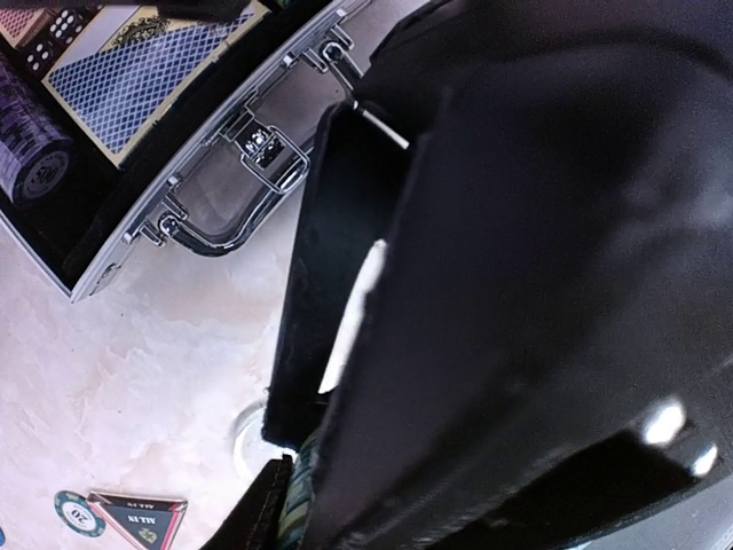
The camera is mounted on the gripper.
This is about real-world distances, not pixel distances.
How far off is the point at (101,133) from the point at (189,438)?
6 inches
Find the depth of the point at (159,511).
8 inches
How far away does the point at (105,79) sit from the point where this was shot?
5 inches
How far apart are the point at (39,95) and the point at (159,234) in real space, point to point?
4 inches
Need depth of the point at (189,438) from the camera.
8 inches
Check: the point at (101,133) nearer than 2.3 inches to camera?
no
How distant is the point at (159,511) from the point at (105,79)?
9 inches
